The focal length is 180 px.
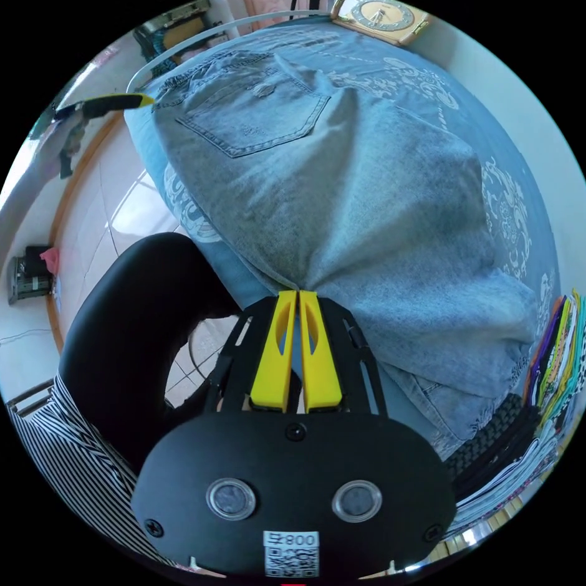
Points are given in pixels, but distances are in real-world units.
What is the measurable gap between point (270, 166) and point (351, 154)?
0.096m

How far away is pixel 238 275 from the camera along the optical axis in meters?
0.207

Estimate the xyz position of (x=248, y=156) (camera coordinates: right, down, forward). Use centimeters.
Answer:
(-5.6, -17.0, 17.7)

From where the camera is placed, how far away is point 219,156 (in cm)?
17.5

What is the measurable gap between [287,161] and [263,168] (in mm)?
29

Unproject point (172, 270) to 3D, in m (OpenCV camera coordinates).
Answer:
(-0.158, -0.030, 0.200)

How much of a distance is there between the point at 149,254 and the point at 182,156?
0.139 metres

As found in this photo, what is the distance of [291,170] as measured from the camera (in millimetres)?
168

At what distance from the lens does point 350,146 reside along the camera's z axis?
6.21 inches

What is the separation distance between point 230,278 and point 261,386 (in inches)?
6.77

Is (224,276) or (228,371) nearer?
(228,371)

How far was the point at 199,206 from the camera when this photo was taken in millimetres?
184

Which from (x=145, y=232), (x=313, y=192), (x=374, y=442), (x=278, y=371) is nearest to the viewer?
(x=374, y=442)

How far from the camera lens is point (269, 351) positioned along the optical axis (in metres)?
0.077

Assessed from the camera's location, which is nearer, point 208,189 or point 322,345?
point 322,345

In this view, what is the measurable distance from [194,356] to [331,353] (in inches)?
34.20

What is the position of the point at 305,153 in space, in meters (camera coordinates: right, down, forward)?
(0.013, -0.158, 0.163)

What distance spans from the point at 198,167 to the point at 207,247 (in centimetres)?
10.9

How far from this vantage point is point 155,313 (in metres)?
0.184

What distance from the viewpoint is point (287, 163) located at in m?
0.168

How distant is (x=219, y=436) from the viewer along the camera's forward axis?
0.133ft

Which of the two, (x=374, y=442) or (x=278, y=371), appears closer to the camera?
(x=374, y=442)

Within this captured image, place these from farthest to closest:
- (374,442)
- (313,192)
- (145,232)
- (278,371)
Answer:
(145,232)
(313,192)
(278,371)
(374,442)
